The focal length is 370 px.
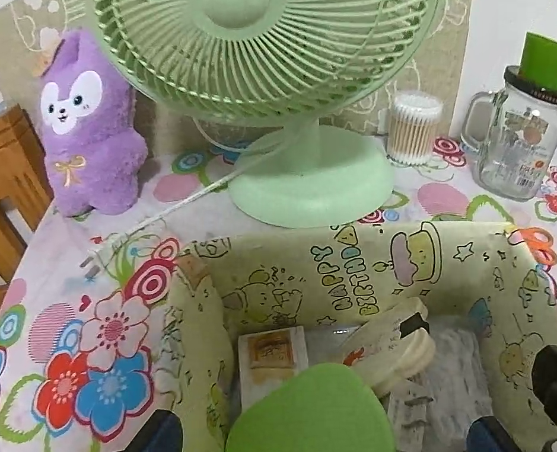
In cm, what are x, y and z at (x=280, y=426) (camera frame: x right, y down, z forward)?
(-0.1, 9.9, 16.3)

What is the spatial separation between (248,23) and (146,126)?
30.8 centimetres

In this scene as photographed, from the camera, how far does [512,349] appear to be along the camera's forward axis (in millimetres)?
170

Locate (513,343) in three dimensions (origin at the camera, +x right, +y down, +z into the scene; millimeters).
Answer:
(135, 62, 170)

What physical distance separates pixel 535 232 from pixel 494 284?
0.177 m

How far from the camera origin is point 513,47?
0.363 m

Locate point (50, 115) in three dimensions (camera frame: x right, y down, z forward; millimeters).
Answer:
(-248, -135, 332)

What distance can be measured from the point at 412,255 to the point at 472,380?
0.090 metres

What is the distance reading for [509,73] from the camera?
286 millimetres

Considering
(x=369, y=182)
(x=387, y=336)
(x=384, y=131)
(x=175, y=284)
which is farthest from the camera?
(x=384, y=131)

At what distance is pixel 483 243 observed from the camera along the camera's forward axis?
0.193 meters

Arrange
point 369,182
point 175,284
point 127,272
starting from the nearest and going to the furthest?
point 175,284 → point 127,272 → point 369,182

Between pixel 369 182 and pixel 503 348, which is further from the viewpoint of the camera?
pixel 369 182

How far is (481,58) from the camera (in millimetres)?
383

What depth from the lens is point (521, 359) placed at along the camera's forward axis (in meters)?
0.161

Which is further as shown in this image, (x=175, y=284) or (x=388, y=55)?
(x=388, y=55)

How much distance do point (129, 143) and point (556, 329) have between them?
40.1cm

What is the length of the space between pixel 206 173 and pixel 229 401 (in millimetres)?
284

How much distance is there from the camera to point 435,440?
0.551 feet

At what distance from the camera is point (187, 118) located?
1.445 ft

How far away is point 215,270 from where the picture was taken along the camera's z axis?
0.200m

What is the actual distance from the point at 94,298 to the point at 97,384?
89 millimetres

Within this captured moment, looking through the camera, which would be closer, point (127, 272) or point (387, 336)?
point (387, 336)
